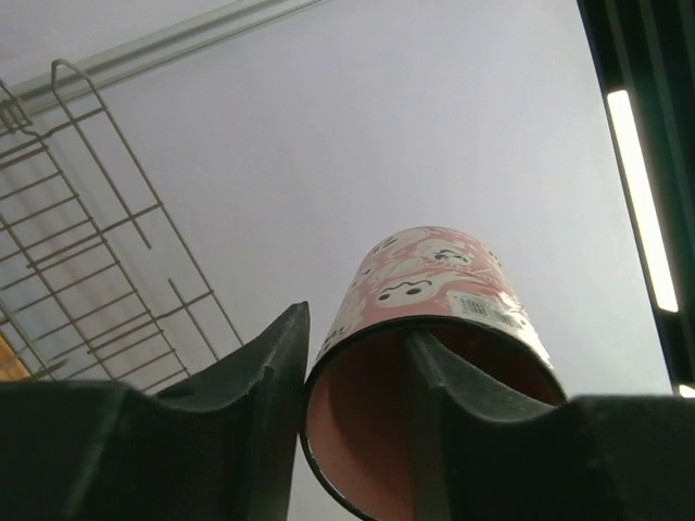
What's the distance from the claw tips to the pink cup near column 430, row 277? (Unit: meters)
Roughly 0.031 m.
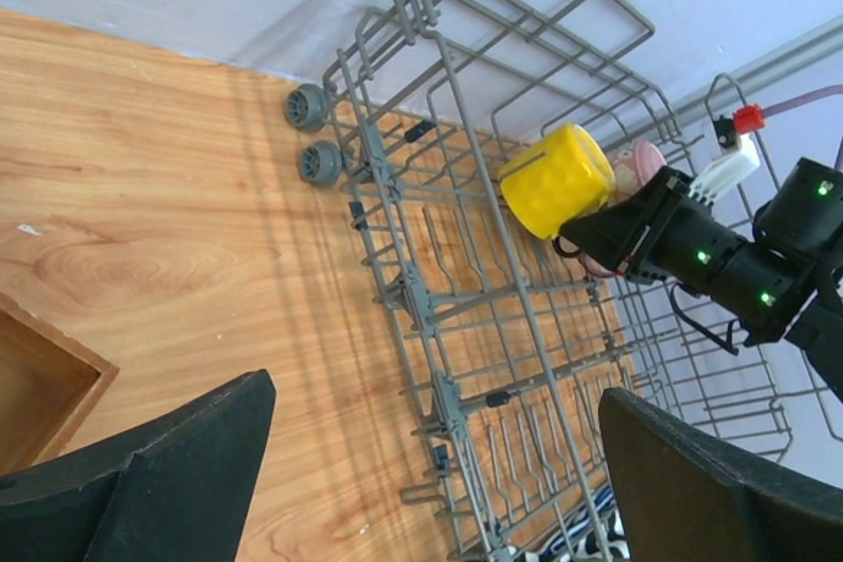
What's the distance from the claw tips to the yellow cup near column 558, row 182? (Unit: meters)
Roughly 0.421 m.
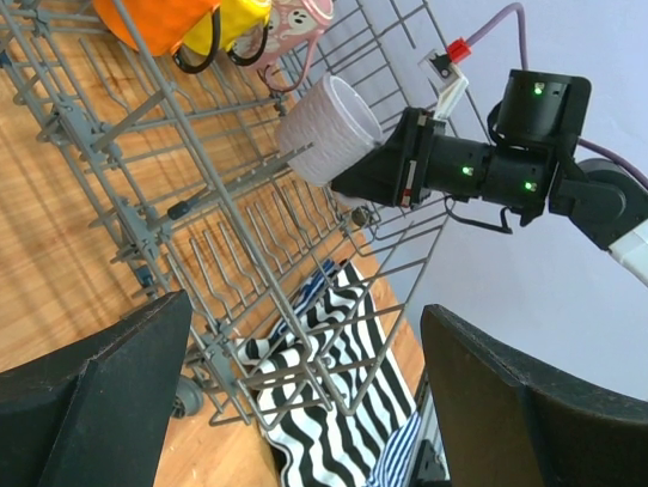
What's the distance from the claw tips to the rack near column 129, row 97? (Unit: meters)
Roughly 0.387 m.
